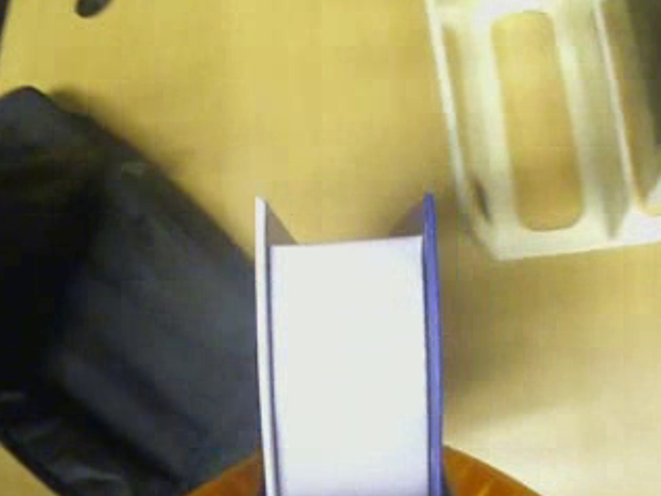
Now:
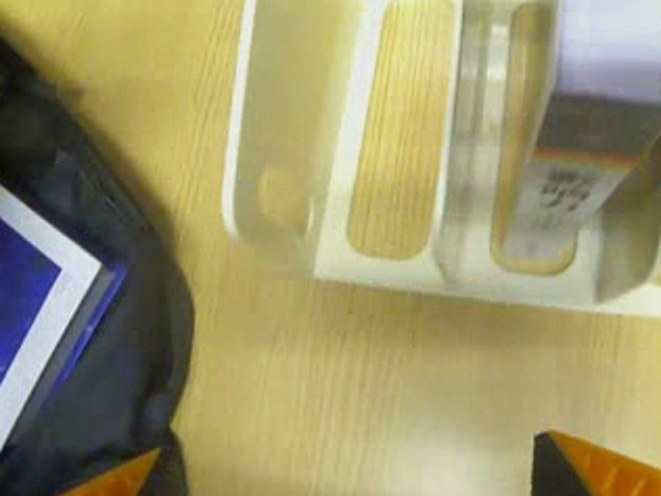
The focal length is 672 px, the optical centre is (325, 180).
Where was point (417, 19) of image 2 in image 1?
[519, 32]
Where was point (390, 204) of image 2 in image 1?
[544, 185]
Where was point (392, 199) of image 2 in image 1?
[545, 182]
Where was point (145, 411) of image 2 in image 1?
hidden
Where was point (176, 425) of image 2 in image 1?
hidden
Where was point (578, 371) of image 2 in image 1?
out of view
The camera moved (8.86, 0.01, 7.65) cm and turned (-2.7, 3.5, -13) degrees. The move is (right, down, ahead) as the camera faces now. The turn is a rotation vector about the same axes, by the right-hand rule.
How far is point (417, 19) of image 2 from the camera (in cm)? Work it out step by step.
Match in image 1: (519, 32)
Lens distortion: too large to triangulate
Estimated depth ≈ 41.3 cm
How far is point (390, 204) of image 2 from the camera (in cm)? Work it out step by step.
Match in image 1: (544, 185)
Lens distortion: too large to triangulate
Estimated depth ≈ 38.6 cm
